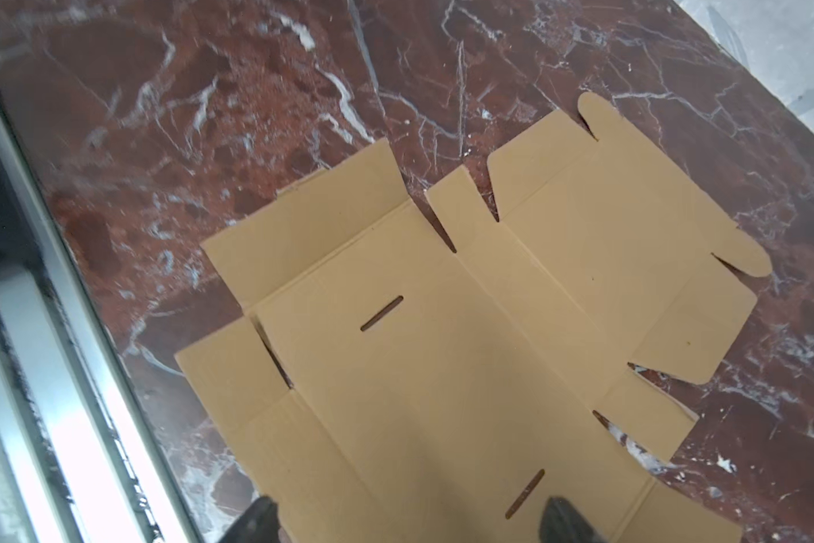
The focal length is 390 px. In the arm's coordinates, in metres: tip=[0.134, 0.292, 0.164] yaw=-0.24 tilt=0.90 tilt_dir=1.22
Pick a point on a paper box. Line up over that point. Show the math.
Paper box: pixel (452, 360)
Going straight down, the gripper lands at: (365, 493)
Offset right in the picture: about 0.058 m
Offset up in the picture: about 0.079 m
Picture right, in the arm's axes = (cos(yaw), sin(yaw)) = (cos(-0.24), sin(-0.24)) = (0.971, -0.238)
Picture up, in the arm's axes = (-sin(yaw), cos(yaw)) = (0.238, 0.971)
Move = offset right * picture right + offset up * picture up = 0.058 * (0.971, -0.238) + 0.079 * (0.238, 0.971) = (0.075, 0.063) m
Goal = tip + move = (0.134, 0.292) + (0.075, 0.063) = (0.209, 0.355) m
Distance to move = sqrt(0.075^2 + 0.063^2) = 0.098 m
Lined up to begin with (within 0.02 m)? 0.098 >= 0.02, so no
